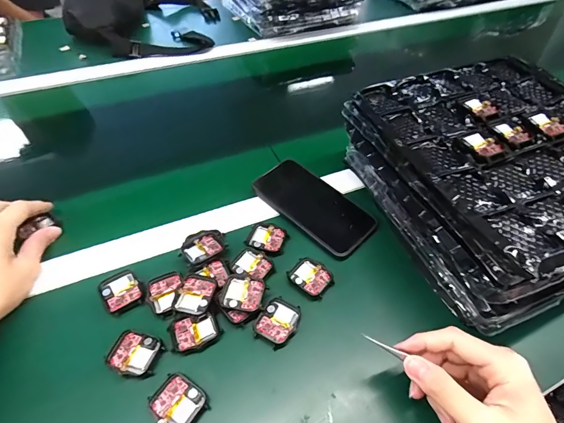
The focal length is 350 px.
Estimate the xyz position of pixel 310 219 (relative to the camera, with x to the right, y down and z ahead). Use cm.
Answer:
(3.6, 1.0, 42.6)

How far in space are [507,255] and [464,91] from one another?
0.259m

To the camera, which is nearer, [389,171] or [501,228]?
[501,228]

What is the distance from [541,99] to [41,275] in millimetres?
611

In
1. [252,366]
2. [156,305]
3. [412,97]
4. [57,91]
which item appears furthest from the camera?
[57,91]

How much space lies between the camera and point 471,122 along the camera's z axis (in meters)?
0.377

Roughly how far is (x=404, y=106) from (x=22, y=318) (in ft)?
1.535

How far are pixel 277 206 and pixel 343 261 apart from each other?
11.0cm

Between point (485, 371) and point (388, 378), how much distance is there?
0.309ft

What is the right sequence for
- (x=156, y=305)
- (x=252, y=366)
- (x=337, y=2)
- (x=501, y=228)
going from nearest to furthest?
(x=501, y=228) → (x=252, y=366) → (x=156, y=305) → (x=337, y=2)

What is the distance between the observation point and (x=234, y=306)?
1.181ft

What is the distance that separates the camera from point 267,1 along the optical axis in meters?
0.738

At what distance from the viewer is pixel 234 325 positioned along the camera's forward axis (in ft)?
1.179

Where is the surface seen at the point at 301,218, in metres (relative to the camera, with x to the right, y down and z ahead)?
(0.026, 0.008, 0.429)

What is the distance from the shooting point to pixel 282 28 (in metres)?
0.788

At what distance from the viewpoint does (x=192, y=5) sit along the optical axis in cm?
92.0

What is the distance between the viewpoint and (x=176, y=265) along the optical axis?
400mm

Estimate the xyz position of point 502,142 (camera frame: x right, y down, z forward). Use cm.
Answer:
(23.1, -7.2, 34.2)

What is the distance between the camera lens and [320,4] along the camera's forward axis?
30.77 inches

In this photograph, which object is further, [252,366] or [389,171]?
[389,171]

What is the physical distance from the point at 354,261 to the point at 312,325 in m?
0.091

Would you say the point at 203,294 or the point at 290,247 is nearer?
the point at 203,294

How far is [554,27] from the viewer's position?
1136mm
